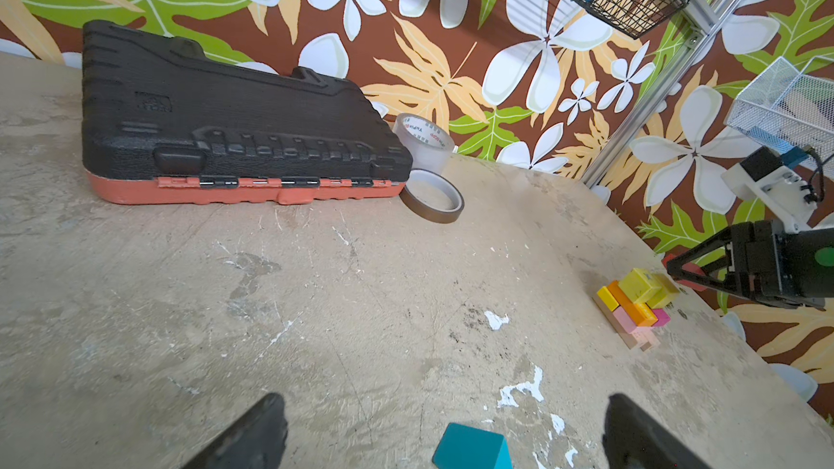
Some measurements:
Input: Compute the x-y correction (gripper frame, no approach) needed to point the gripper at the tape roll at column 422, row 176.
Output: Left by 2.5cm, then down by 5.3cm.
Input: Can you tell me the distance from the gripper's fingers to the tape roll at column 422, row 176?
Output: Approximately 38.2cm.
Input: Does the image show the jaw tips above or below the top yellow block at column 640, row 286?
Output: Below.
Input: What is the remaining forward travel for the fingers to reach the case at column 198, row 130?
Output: Approximately 19.0cm.
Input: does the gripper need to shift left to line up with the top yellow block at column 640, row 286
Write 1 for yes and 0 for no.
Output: 0
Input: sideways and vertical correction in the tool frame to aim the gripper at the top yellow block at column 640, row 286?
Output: Right by 24.0cm, then down by 14.3cm.
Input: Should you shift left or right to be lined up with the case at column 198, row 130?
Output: Left.
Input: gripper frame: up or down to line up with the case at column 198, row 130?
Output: Up.
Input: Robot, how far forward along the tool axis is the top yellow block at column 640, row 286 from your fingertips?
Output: Approximately 25.4cm.
